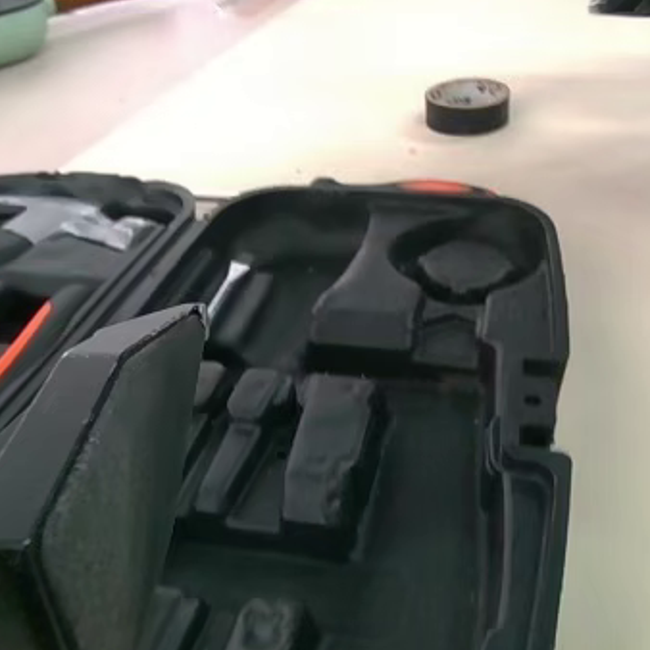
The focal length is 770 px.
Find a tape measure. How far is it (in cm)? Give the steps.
Position in the image: (462, 106)
Opposite edges: (425, 107), (508, 107)
Size in the image = 508 - 425 = 83 px
True size ≈ 4.8 cm
Distance = focal length * true size / size in the image = 770 * 4.8 / 83 = 44.5 cm
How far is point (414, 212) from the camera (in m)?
0.313
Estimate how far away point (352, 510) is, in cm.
19.9
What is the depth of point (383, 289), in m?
0.267
